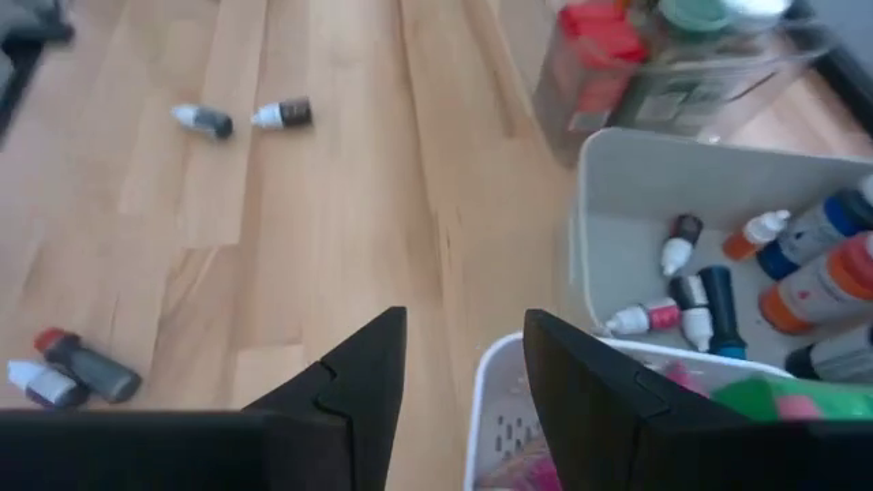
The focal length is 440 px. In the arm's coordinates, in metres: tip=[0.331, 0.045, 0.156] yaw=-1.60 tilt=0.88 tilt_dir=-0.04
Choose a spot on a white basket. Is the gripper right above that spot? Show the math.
White basket: at (505, 422)
Going straight down, the gripper lands at: (447, 426)
Error right in the picture ≈ 0.033 m
Error up in the picture ≈ 0.001 m
Picture right, in the arm's axes = (cos(yaw), sin(yaw)) = (cos(-1.60), sin(-1.60)) = (-0.029, -1.000)
Picture up, in the arm's axes = (-sin(yaw), cos(yaw)) = (1.000, -0.029)
Move = error right * picture right + error up * picture up = 0.033 * (-0.029, -1.000) + 0.001 * (1.000, -0.029) = (0.000, -0.033) m
Target = tip + move = (0.331, 0.045) + (0.000, -0.033) = (0.331, 0.012) m
Length of the move = sqrt(0.000^2 + (-0.033)^2) = 0.033 m
Lined up (within 0.02 m)? 0.033 >= 0.02, so no
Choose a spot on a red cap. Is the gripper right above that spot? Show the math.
Red cap: at (52, 333)
Going straight down, the gripper lands at: (447, 426)
Error right in the picture ≈ -0.238 m
Error up in the picture ≈ 0.049 m
Picture right, in the arm's axes = (cos(yaw), sin(yaw)) = (cos(-1.60), sin(-1.60)) = (-0.029, -1.000)
Picture up, in the arm's axes = (-sin(yaw), cos(yaw)) = (1.000, -0.029)
Move = error right * picture right + error up * picture up = -0.238 * (-0.029, -1.000) + 0.049 * (1.000, -0.029) = (0.056, 0.237) m
Target = tip + move = (0.331, 0.045) + (0.056, 0.237) = (0.387, 0.282) m
Length of the move = sqrt(0.056^2 + 0.237^2) = 0.244 m
Lined up (within 0.02 m)? 0.244 >= 0.02, so no
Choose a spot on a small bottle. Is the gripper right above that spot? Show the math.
Small bottle: at (111, 379)
Going straight down, the gripper lands at: (447, 426)
Error right in the picture ≈ -0.193 m
Error up in the picture ≈ 0.021 m
Picture right, in the arm's axes = (cos(yaw), sin(yaw)) = (cos(-1.60), sin(-1.60)) = (-0.029, -1.000)
Picture up, in the arm's axes = (-sin(yaw), cos(yaw)) = (1.000, -0.029)
Move = error right * picture right + error up * picture up = -0.193 * (-0.029, -1.000) + 0.021 * (1.000, -0.029) = (0.027, 0.192) m
Target = tip + move = (0.331, 0.045) + (0.027, 0.192) = (0.358, 0.237) m
Length of the move = sqrt(0.027^2 + 0.192^2) = 0.194 m
Lined up (within 0.02 m)? 0.194 >= 0.02, so no
